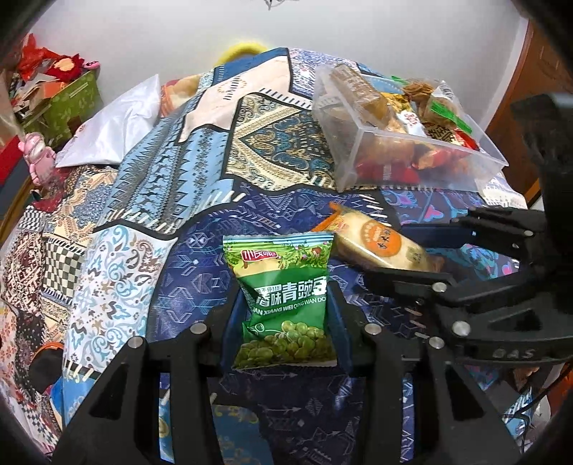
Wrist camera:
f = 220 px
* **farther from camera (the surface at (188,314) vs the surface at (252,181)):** the surface at (252,181)
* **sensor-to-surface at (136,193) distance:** 0.20 metres
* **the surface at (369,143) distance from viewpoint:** 0.16 metres
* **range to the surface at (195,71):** 0.94 metres
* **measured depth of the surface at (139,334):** 0.12 metres
